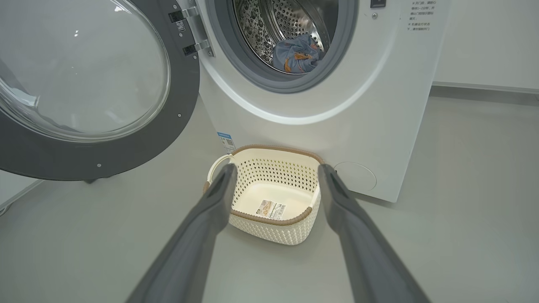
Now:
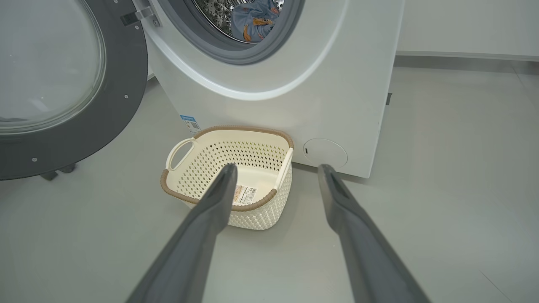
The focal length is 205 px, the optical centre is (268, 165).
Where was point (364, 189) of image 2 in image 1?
[391, 212]
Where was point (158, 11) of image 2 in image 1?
[214, 44]
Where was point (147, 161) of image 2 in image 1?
[181, 172]
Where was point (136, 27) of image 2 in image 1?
[194, 56]
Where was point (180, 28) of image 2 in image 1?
[232, 59]
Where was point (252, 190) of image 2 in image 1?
[282, 206]
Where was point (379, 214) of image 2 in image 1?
[406, 238]
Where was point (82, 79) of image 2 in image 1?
[148, 99]
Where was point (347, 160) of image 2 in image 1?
[376, 184]
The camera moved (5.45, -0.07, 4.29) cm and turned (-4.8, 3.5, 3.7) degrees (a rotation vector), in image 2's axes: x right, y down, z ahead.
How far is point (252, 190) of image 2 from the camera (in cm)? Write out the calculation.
In image 1: (282, 206)
Lens distortion: small
With the camera's turn undone = (282, 206) rotated by (4.8, -3.5, -3.7) degrees = (271, 188)
Disparity in x = 271 - 252 = 19 px
Pixels from centre = 271 - 268 = 3 px
Depth = (focal length * move right - pixels from centre * move ahead) / disparity = (205 * 5.45 - 3 * 4.29) / 19 = (1117.25 - 12.87) / 19 = 1104.38 / 19 = 58.1 cm
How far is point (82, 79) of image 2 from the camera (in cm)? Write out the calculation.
In image 1: (148, 99)
Lens distortion: too large to triangulate
Estimated depth ≈ 38.7 cm
